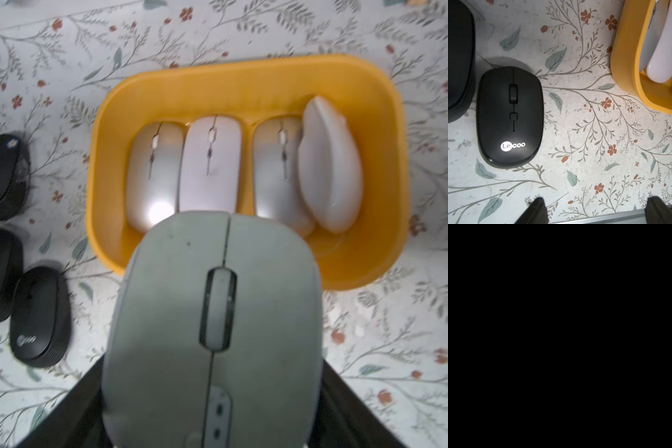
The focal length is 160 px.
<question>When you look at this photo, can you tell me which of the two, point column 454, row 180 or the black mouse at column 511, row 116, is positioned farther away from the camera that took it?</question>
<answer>point column 454, row 180</answer>
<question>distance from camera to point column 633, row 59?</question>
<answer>144 mm</answer>
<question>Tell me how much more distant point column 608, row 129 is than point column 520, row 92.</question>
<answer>68 mm</answer>
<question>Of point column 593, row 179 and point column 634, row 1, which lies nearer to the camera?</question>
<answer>point column 634, row 1</answer>
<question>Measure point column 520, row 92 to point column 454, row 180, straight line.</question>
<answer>107 mm</answer>
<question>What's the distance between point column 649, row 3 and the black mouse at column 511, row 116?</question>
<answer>155 mm</answer>
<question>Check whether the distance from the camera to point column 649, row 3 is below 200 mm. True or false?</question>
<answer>true</answer>
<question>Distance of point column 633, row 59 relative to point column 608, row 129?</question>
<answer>111 mm</answer>
